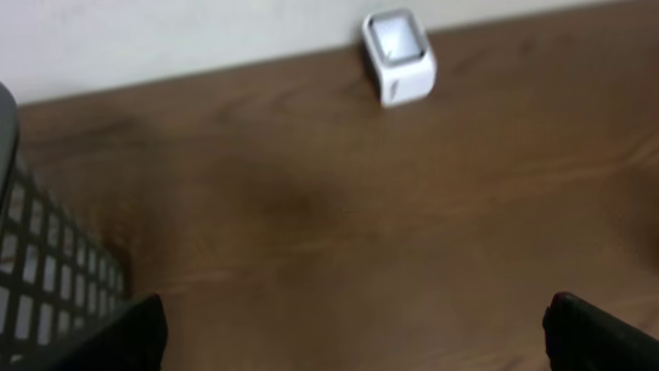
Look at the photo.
Check whether the distance from the camera to the spot at (128, 65) exceeds 35 cm. True or false?
True
Guess how far the spot at (421, 72) is from the lens. Give it in centimeters.
It's roughly 57 cm from the lens.
The spot at (441, 26) and the spot at (428, 151): which one is nearer to the camera?
I'd say the spot at (428, 151).
Work out how much farther the spot at (186, 97) lies from the camera than the spot at (131, 215) does. Give it in centimeters.
It's 10 cm farther away.
What distance separates the spot at (643, 346) from the camera in centimeters?
Estimated at 6 cm.
In the actual world, the spot at (441, 26) is how far from the spot at (128, 65) in centimeters?
Roughly 52 cm.
If I drew a straight line from the spot at (643, 346) to the spot at (186, 97), how long would it be in centimeters?
Best guess: 65 cm.
